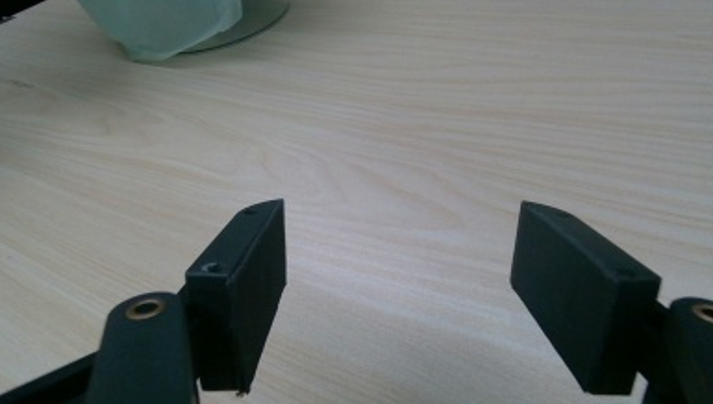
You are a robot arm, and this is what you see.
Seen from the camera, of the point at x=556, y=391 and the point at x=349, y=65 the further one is the point at x=349, y=65.
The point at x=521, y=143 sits 204 mm from the camera.
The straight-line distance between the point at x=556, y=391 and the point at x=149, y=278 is 167 mm.
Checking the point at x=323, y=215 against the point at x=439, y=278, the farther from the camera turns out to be the point at x=323, y=215.
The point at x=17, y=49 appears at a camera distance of 409 mm.
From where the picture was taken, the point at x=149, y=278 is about 181 mm away.
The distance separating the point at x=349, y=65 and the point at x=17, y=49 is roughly 366 mm.
